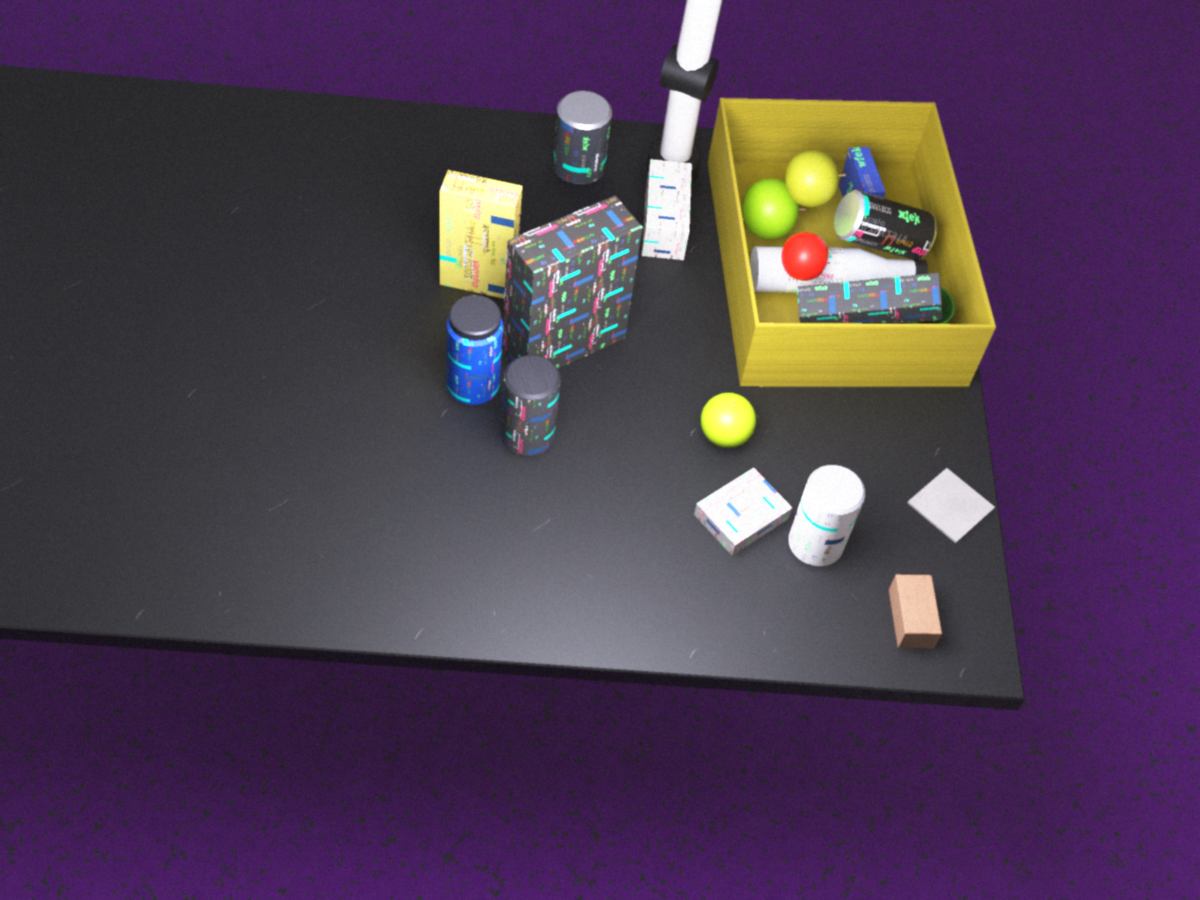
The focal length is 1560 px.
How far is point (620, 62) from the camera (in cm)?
330.3
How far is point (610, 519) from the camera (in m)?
1.846
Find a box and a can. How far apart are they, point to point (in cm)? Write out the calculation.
Box: at (915, 611), depth ≈ 176.7 cm
Can: at (581, 137), depth ≈ 208.5 cm
Offset in the image plane ≈ 71.4 cm
Depth offset = 208.5 - 176.7 = 31.8 cm
Total distance = √(offset in the image plane² + depth offset²) = √(71.4² + 31.8²) = 78.2 cm
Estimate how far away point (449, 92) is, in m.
3.205
